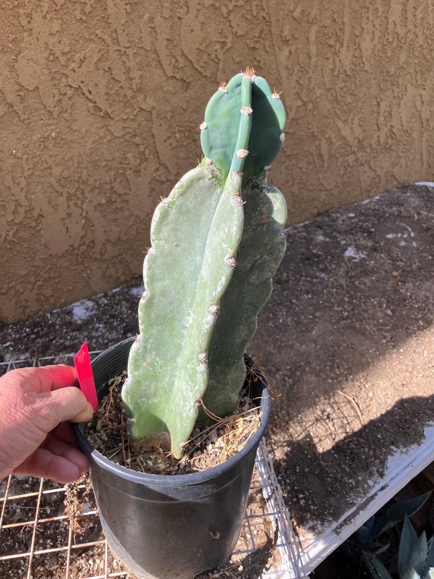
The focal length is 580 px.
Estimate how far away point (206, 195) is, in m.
0.486
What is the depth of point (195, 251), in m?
0.494
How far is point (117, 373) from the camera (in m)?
0.603
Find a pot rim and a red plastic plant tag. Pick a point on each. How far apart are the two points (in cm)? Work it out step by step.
Pot rim: at (175, 477), depth ≈ 47.3 cm
Red plastic plant tag: at (86, 375), depth ≈ 51.7 cm
Difference across the image ≈ 11.3 cm
Depth difference = 51.7 - 47.3 = 4.4 cm
Distance = √(difference across the image² + depth difference²) = √(11.3² + 4.4²) = 12.1 cm
